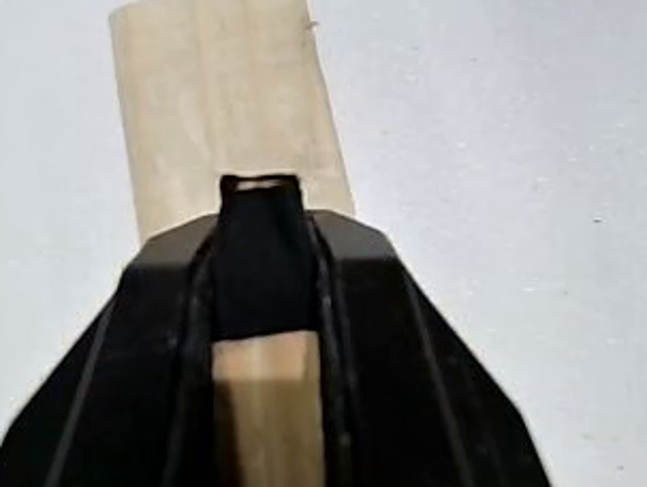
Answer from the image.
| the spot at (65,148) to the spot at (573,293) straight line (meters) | 0.10 |
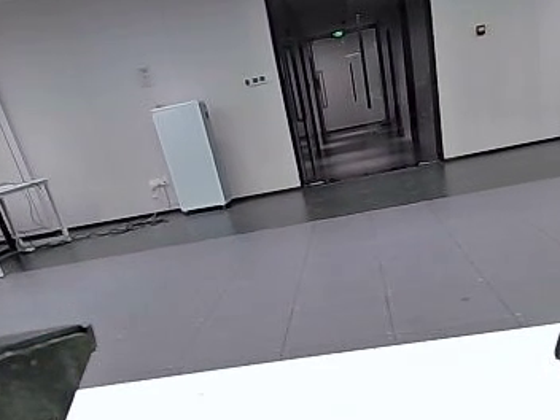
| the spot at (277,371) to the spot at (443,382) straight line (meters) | 0.15 |
